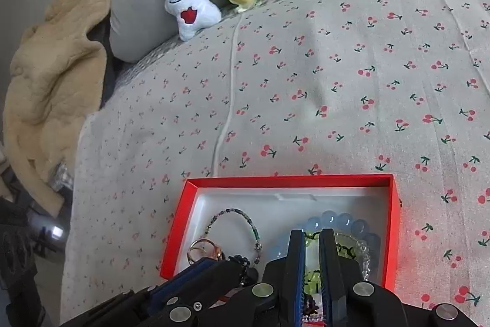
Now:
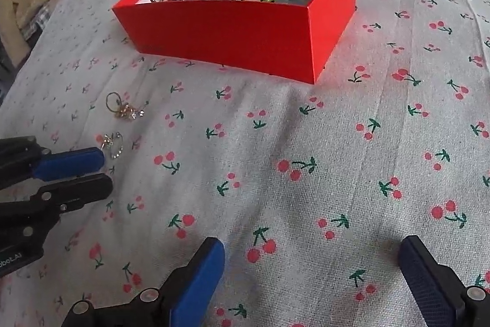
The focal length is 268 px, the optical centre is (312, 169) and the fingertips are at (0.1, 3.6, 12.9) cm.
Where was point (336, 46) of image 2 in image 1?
[397, 274]
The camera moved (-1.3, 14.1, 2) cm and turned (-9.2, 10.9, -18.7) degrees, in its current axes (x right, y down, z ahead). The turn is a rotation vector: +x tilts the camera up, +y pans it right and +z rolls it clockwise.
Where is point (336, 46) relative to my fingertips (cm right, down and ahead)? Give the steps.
Same point in image 1: (397, 274)
Lens distortion: too large to triangulate
Estimated depth ≈ 17.0 cm
Right of the camera ≈ 1.6 cm
Down from the camera ≈ -8.4 cm
Offset = (right, down, depth) - fingertips = (1.6, -8.4, 17.0) - (0.1, 3.6, 12.9) = (1.5, -12.0, 4.1) cm
Between the fingers? no
